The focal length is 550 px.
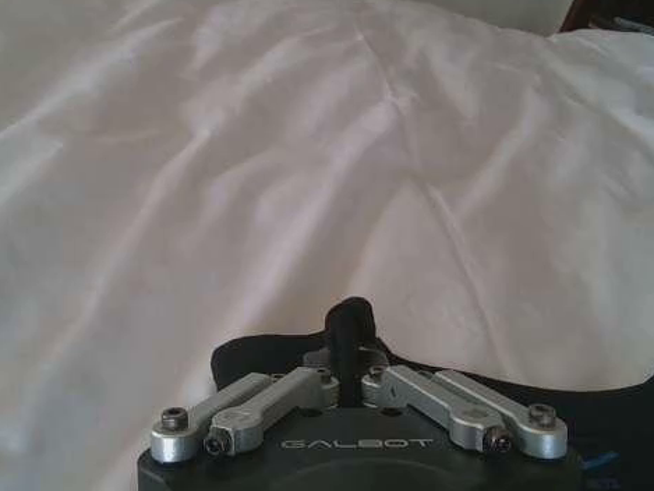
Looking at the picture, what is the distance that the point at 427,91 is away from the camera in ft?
2.12

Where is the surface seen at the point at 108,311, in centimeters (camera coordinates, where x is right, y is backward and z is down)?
(-10.2, -25.3, 3.1)

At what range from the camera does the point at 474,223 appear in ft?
1.30

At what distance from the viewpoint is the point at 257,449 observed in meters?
0.14

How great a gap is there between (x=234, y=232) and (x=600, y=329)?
0.23 meters

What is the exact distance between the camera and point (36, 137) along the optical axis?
0.34 metres

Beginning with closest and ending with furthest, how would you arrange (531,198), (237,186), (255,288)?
(255,288), (237,186), (531,198)

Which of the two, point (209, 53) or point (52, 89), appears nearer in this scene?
point (52, 89)

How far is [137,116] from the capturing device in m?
0.41

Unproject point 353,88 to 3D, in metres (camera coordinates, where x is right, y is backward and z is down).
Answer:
(0.028, -0.577, -0.165)

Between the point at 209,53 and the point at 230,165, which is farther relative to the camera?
the point at 209,53

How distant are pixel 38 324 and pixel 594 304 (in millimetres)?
320

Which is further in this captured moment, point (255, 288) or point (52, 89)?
point (52, 89)

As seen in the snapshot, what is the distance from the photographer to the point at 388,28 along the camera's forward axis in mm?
889

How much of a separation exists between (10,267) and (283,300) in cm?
13.2

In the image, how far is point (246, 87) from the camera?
52.1 centimetres

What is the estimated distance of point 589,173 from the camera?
0.55 m

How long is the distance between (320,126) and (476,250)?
0.622 feet

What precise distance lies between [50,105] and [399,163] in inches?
10.50

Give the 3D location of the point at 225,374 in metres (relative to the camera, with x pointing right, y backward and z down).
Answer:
(-0.044, -0.235, 0.055)

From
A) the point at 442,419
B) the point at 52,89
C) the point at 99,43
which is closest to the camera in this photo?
the point at 442,419

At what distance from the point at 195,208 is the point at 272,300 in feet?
0.29

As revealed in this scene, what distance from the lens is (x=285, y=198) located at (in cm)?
36.6
